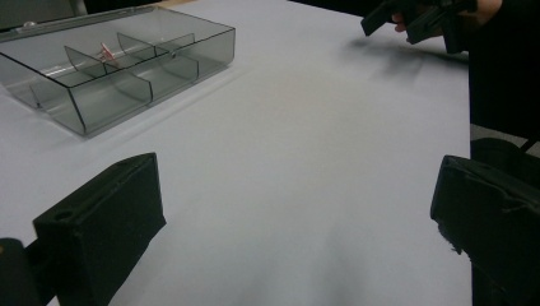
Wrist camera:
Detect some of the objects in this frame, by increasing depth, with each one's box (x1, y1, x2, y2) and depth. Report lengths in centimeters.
black chair: [430, 139, 540, 306], 8.0 cm
clear plastic compartment box: [0, 6, 236, 135], 27.0 cm
small red-white object: [101, 42, 115, 61], 31.1 cm

